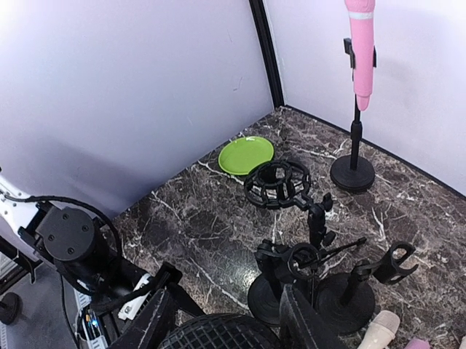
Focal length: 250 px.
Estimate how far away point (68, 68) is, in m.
0.459
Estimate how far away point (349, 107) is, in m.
0.609
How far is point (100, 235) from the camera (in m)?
0.224
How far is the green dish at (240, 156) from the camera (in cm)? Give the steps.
Real size: about 15.1 cm
Edges: (221, 169), (268, 140)
Apparent size = sqrt((268 - 221)^2 + (169 - 140)^2) = 55 px
Depth = focal length * real size / apparent size = 250 * 15.1 / 55 = 68.6 cm
